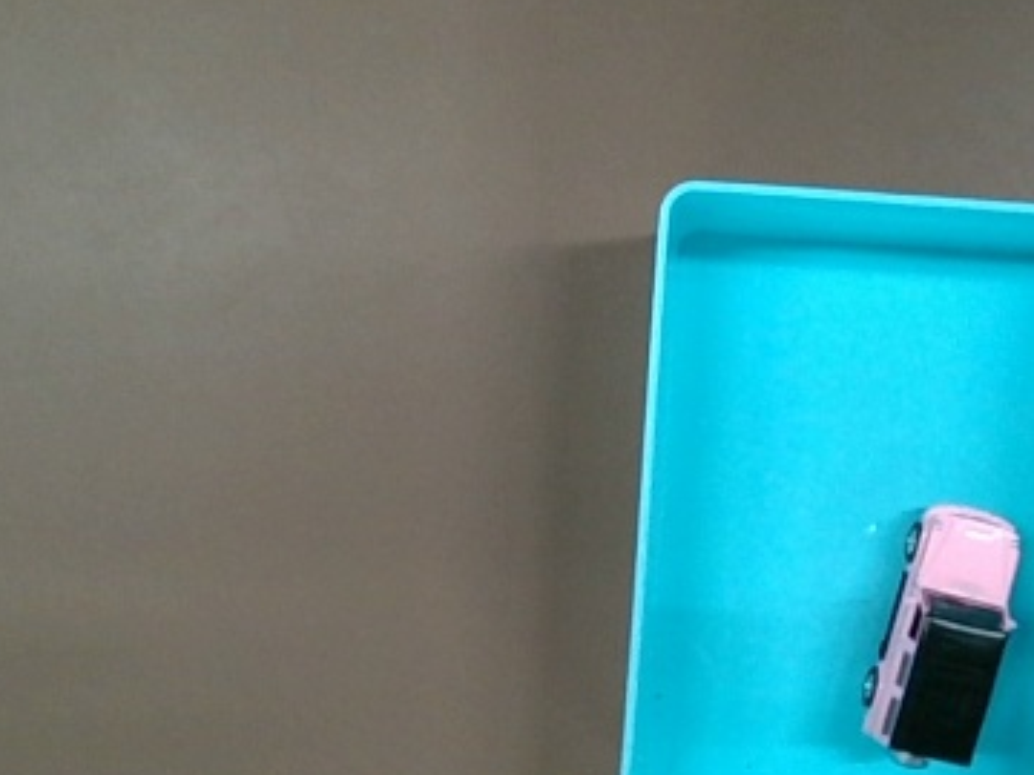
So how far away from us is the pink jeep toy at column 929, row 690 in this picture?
About 535 millimetres.
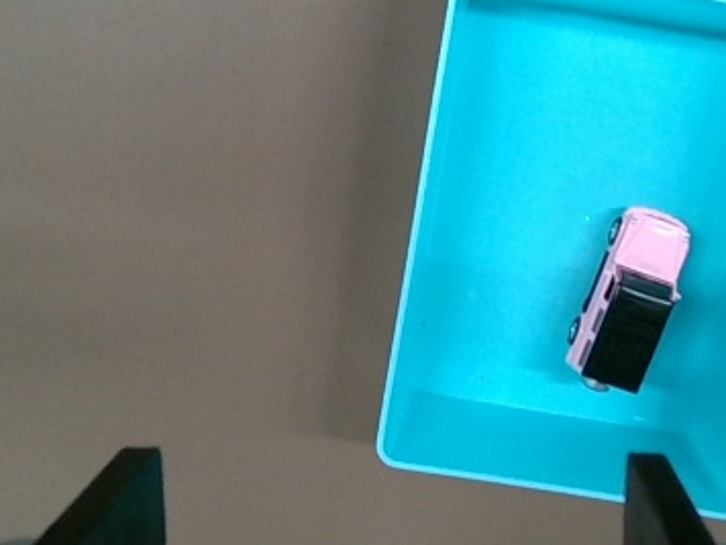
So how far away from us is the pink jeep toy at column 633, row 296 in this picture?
About 529 millimetres.
